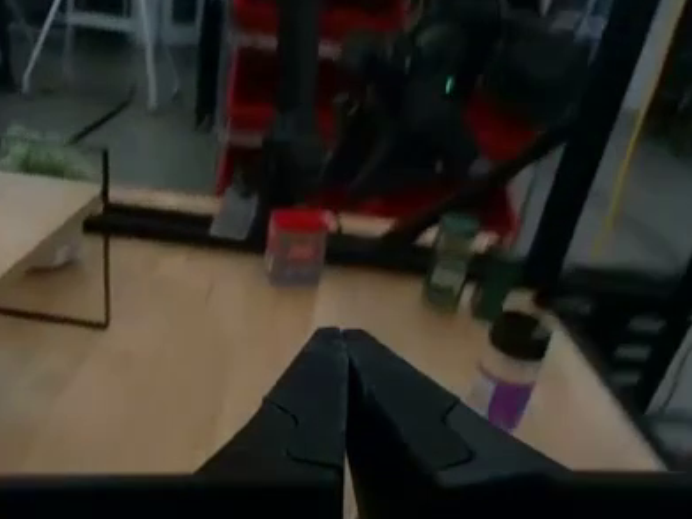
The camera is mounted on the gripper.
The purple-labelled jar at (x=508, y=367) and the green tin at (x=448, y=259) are 0.229m apart.
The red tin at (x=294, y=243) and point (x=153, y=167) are 2.680m apart.
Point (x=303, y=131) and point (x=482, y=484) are 0.655m apart.
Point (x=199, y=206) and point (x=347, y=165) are 0.362m apart.
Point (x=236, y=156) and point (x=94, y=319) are 1.426m apart.
